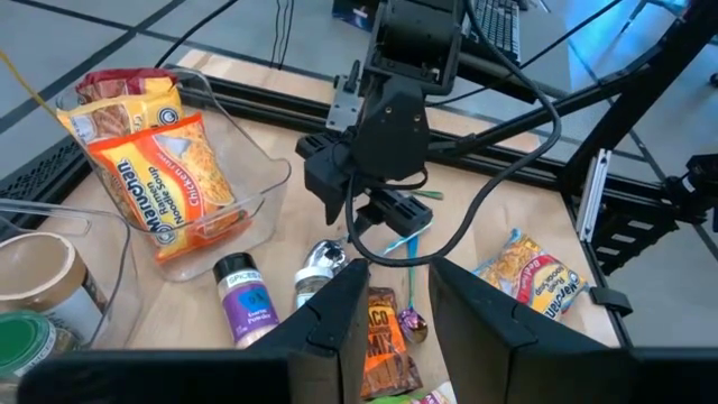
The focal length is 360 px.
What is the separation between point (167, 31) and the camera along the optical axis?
2.316 meters

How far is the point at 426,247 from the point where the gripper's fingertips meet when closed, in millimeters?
405

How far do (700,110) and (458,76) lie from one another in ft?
12.323

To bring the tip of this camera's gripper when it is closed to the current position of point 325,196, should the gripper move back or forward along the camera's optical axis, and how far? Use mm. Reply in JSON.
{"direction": "forward", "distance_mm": 248}

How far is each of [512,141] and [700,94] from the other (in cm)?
421.6

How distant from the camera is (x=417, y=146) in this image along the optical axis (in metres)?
0.288

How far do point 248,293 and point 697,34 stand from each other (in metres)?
0.618

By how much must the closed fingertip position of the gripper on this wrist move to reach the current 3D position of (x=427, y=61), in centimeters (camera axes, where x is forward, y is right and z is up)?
(20.5, 4.7, 14.4)

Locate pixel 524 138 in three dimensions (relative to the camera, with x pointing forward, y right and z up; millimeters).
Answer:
(746, 335, 138)

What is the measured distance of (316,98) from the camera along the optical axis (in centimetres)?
69.3

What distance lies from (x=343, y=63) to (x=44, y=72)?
169.4 cm

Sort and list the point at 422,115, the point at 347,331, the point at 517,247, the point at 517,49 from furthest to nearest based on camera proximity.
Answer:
the point at 517,49 > the point at 517,247 > the point at 422,115 > the point at 347,331

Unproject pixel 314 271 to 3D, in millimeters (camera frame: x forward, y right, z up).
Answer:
(396, -51, -71)

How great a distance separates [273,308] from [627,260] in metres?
0.744

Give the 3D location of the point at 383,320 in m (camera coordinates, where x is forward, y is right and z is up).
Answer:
(0.395, 0.023, -0.125)

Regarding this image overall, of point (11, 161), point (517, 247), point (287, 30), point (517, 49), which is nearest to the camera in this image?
point (517, 247)

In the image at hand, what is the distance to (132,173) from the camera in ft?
1.266

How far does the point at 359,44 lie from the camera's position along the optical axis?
9.361ft

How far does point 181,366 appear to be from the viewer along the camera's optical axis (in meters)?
0.035

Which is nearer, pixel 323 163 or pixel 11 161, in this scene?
pixel 323 163

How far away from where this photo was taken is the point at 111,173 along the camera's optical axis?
0.381m

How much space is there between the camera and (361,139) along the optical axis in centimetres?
28.8

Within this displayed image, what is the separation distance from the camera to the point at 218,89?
0.630 m

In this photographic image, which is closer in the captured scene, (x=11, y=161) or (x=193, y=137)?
(x=193, y=137)

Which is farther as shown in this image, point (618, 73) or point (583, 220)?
point (583, 220)

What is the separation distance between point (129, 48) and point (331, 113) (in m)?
2.089

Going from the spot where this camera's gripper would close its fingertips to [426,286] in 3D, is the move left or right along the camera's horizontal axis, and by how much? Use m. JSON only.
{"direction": "right", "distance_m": 0.072}
